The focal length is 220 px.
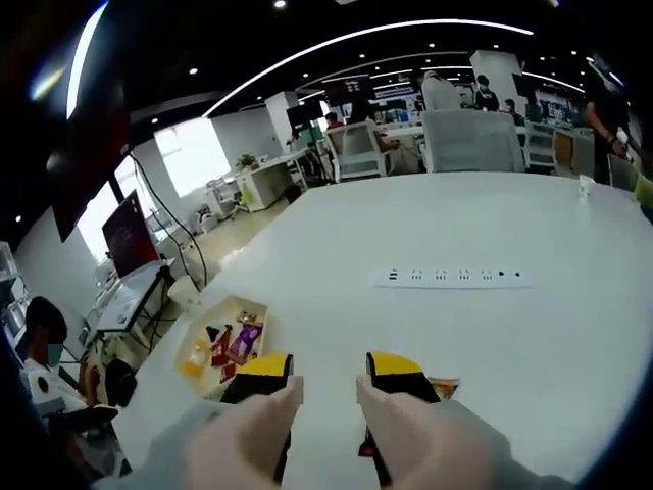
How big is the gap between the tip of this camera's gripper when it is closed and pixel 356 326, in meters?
0.185

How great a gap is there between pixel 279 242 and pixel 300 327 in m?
0.340

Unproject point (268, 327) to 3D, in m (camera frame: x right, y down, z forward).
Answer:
(-0.107, 0.130, 0.350)

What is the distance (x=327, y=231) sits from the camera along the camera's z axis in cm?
58.7

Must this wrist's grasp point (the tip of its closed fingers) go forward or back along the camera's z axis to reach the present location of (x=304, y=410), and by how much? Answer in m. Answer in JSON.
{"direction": "forward", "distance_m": 0.083}

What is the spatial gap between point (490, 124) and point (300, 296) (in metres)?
0.974

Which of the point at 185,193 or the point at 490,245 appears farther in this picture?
the point at 185,193

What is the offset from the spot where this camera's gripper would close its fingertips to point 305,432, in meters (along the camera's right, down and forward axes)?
(-0.040, 0.154, 0.057)

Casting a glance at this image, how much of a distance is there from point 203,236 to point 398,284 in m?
4.402

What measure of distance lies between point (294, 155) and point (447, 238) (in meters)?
3.584

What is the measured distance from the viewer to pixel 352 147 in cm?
182.5

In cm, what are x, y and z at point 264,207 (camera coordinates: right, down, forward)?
(-119.3, -81.5, 375.5)

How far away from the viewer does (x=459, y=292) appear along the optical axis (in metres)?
0.287

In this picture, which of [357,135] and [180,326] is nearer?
[180,326]

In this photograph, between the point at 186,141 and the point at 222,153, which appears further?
the point at 222,153

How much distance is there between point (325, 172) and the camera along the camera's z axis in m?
3.985

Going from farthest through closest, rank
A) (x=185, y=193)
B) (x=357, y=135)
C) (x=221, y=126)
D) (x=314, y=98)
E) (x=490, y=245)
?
1. (x=314, y=98)
2. (x=221, y=126)
3. (x=185, y=193)
4. (x=357, y=135)
5. (x=490, y=245)

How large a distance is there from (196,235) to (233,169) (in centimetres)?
197.1

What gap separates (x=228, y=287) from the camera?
49.7 cm

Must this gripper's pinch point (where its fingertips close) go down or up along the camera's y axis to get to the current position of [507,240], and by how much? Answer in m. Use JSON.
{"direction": "up", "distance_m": 0.080}

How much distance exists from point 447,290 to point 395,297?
0.281ft

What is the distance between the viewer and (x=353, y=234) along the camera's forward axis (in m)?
0.528

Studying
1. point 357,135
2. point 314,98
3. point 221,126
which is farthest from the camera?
point 314,98

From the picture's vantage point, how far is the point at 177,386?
264mm

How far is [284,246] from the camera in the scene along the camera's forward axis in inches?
23.05

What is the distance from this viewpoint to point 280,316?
36.3 centimetres

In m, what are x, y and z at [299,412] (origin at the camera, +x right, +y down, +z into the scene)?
(-0.038, 0.197, 0.209)
